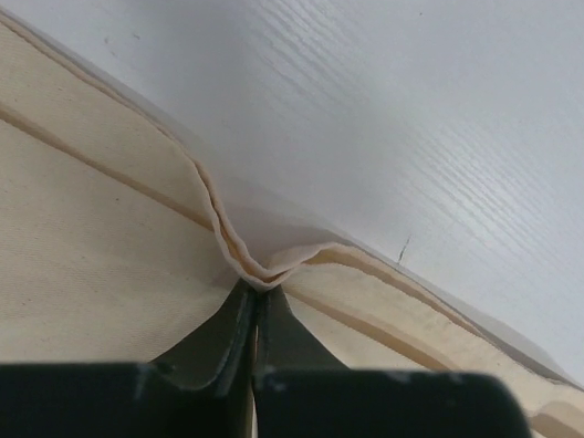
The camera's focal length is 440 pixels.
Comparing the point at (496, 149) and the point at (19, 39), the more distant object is the point at (496, 149).
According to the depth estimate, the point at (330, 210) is 6in from the camera.
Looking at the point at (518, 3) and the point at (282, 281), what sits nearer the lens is the point at (518, 3).
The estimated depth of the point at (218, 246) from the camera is 6in.
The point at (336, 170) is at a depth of 5in.
